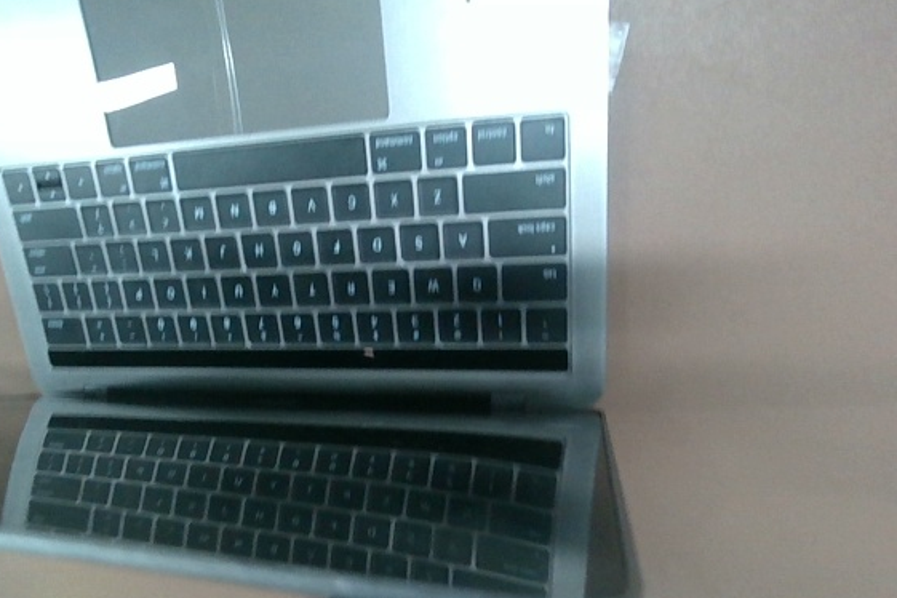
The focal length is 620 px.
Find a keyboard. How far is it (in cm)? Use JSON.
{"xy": [398, 248], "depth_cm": 26.6}
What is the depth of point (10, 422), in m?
0.32
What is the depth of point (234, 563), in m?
0.18
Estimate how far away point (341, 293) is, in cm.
27.9
